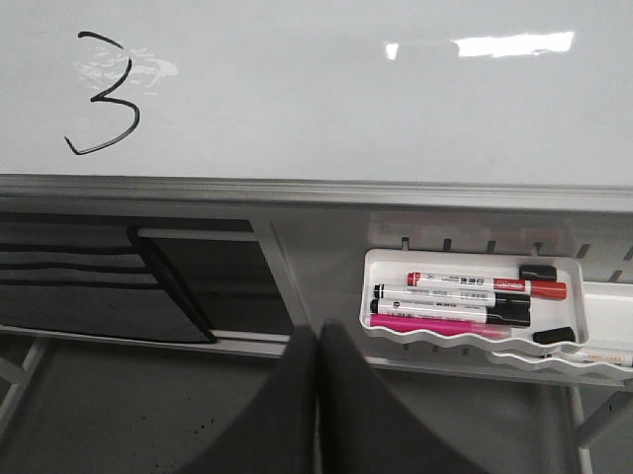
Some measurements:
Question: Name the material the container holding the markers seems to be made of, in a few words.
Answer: White plastic.

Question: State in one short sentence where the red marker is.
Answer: The red marker is in a white tray.

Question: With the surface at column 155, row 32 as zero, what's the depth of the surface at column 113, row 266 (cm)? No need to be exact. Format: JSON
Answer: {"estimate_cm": 22}

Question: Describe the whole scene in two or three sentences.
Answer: A glossy white surface with a handwritten black number 3 fills the top of the view, bordered by a metallic edge. Below the edge, a white tray holds several markers, with part of another white tray to its right. A dark gripper reaches up from the bottom of the image.

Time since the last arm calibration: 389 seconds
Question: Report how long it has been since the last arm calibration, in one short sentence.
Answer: It has been 389 seconds since the last arm calibration.

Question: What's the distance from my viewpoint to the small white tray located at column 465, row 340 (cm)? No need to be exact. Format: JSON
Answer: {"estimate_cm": 44}

